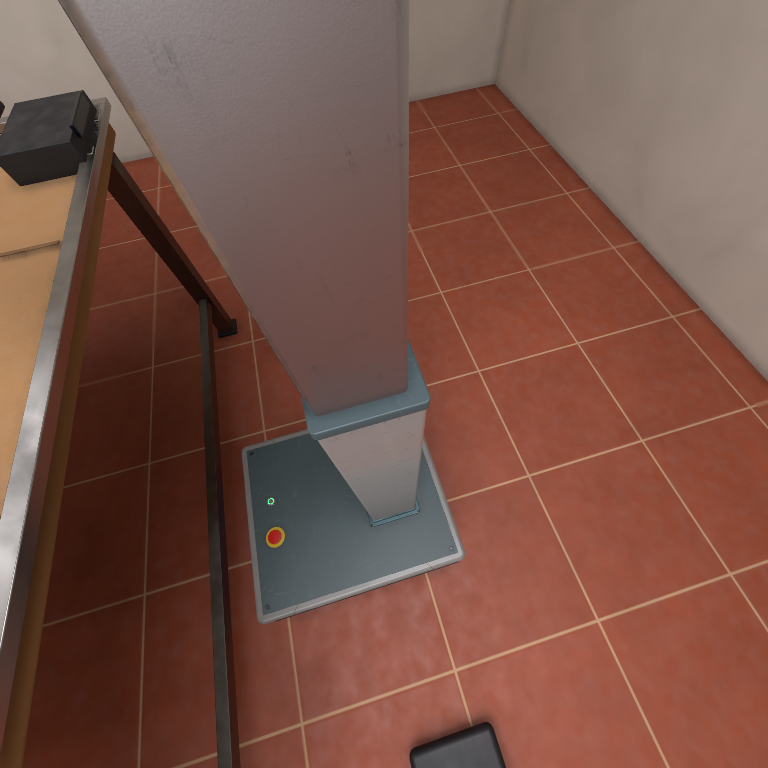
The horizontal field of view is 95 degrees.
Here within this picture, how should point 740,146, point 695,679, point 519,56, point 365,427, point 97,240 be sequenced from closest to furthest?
point 365,427, point 97,240, point 695,679, point 740,146, point 519,56

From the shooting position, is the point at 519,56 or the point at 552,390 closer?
the point at 552,390

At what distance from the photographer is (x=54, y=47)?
67.47 inches

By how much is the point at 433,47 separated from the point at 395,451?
2717mm

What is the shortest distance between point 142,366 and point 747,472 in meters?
2.233

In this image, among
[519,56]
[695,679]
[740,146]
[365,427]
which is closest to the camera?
[365,427]

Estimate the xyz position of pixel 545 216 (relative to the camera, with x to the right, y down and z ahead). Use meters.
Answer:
(0.801, -0.831, 1.753)

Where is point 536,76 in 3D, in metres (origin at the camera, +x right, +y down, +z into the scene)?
(0.859, -1.732, 1.990)

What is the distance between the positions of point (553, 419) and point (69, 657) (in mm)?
1663

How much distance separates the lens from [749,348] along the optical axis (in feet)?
4.308

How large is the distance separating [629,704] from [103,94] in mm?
3346

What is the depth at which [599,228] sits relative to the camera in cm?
169.3

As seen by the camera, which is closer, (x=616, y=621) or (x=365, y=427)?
(x=365, y=427)

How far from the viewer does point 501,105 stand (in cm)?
225.1

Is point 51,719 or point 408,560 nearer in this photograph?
point 408,560

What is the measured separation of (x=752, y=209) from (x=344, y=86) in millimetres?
1725

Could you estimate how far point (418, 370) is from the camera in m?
0.331

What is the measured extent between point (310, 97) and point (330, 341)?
13.1cm

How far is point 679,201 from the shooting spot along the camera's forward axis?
4.644 feet

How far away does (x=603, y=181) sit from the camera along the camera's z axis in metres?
1.743

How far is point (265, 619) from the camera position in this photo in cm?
80.9

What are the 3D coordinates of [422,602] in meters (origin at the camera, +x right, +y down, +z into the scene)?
(0.112, 0.635, 1.027)

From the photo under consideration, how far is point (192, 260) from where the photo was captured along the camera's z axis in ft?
5.732
